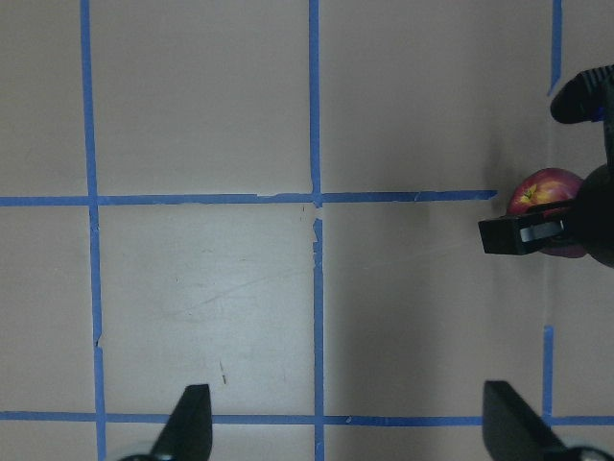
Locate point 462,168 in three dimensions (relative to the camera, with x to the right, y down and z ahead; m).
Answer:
(0.157, -0.065, 0.456)

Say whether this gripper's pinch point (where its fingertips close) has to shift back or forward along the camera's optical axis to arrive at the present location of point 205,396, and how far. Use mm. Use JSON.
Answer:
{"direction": "back", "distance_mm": 19}

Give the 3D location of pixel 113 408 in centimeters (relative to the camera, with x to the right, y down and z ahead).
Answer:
(-21.5, 19.3, 48.7)

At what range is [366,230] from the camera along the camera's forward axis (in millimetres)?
464

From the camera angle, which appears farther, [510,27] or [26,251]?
[26,251]

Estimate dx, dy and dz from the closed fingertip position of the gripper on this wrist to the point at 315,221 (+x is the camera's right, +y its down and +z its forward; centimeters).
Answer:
(-0.7, -6.9, 30.6)

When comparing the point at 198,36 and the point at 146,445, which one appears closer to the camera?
the point at 198,36

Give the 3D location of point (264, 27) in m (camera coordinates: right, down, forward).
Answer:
(-0.046, -0.210, 0.455)

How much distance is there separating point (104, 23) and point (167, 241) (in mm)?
235

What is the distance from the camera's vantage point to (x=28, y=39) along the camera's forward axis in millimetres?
465

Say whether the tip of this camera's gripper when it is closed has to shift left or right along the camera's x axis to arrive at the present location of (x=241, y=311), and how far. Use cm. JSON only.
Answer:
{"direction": "left", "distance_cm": 8.5}

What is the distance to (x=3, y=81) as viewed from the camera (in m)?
0.469

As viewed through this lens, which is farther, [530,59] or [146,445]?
[146,445]

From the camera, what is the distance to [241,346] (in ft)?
1.565

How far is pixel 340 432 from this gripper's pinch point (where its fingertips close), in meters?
0.356

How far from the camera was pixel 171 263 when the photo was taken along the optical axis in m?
0.474

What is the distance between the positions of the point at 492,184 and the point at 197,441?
0.409m

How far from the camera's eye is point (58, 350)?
48.5 cm

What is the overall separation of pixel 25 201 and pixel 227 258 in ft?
0.744

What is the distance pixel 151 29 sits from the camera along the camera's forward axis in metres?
0.459

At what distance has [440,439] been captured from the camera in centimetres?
47.4

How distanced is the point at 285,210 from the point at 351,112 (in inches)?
4.79

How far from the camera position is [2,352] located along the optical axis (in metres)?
0.488

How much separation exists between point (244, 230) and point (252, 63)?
0.173 meters

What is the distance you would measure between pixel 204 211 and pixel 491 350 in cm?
33.5
